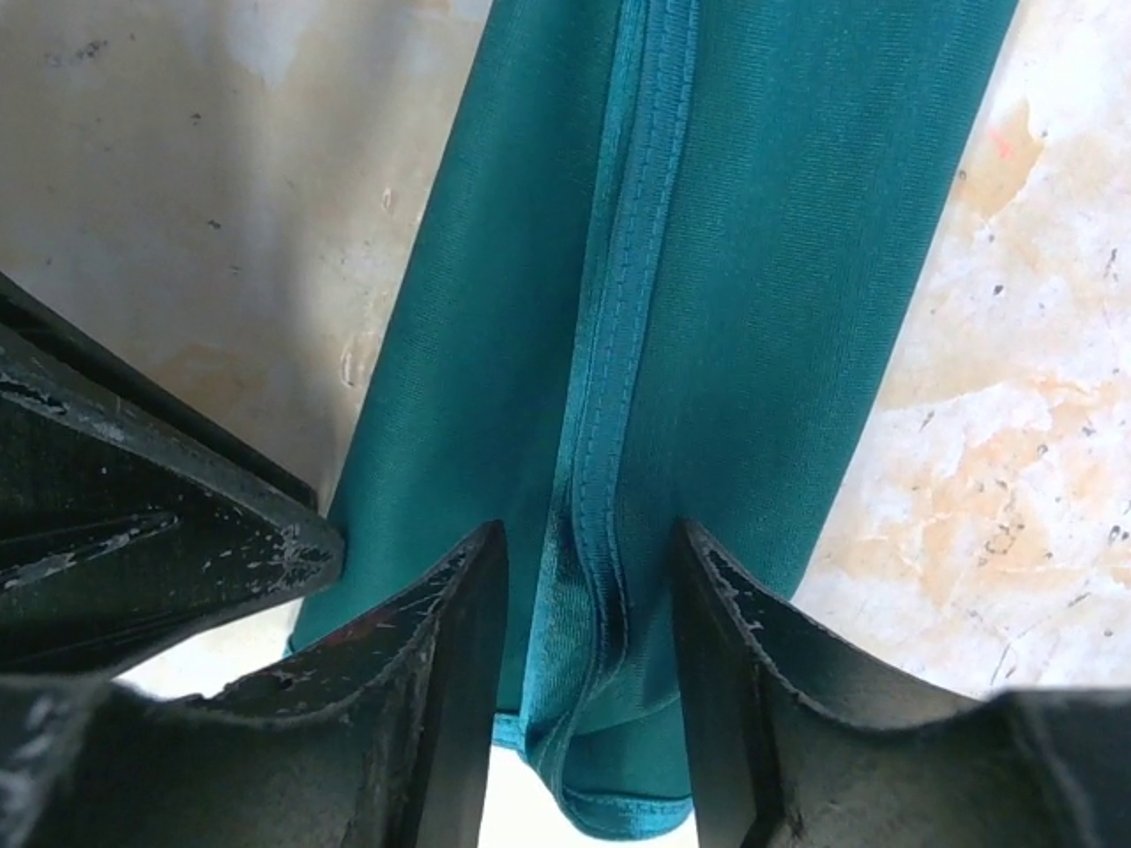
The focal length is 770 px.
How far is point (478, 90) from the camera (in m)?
0.133
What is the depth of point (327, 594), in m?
0.159
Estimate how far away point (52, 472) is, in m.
0.105
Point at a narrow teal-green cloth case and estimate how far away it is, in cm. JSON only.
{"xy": [704, 149], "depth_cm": 13.5}
